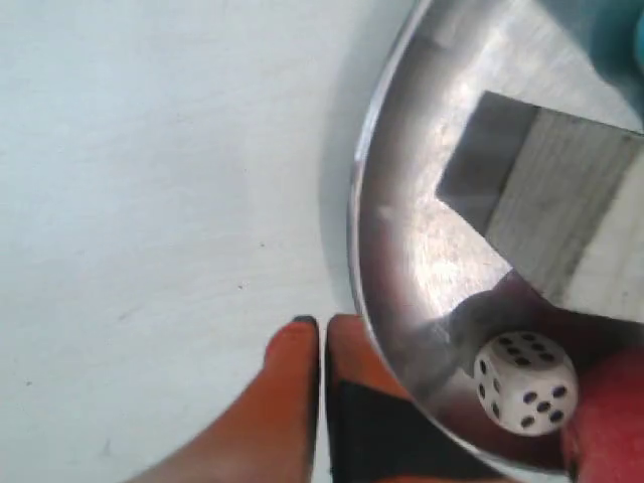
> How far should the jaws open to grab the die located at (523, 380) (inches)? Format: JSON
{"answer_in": 1.4}
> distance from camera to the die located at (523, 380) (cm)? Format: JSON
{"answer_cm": 17.4}
